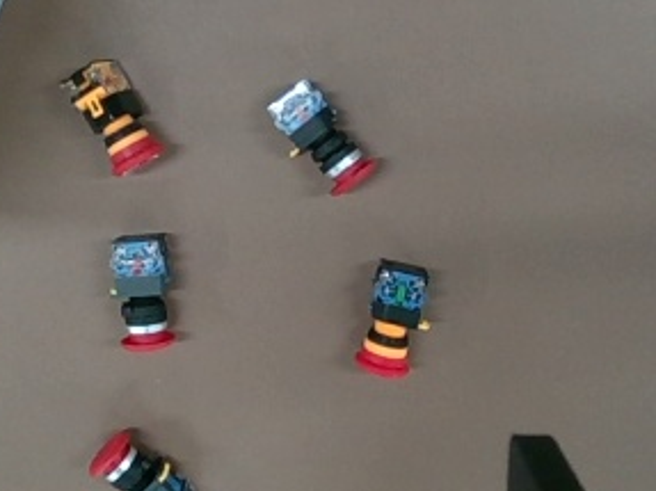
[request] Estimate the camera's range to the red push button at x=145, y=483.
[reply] The red push button at x=145, y=483 appears at a camera distance of 65.5 centimetres.
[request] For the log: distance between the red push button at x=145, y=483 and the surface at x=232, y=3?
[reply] A string stretched from the red push button at x=145, y=483 to the surface at x=232, y=3 would measure 34.8 centimetres.
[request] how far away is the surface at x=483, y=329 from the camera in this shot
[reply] Judging by eye, the surface at x=483, y=329 is 64.2 centimetres from the camera.
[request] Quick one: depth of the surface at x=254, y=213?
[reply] The distance between the lens and the surface at x=254, y=213 is 62.4 centimetres.
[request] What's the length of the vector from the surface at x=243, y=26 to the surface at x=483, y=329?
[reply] As the crow flies, the surface at x=243, y=26 to the surface at x=483, y=329 is 27.2 centimetres.
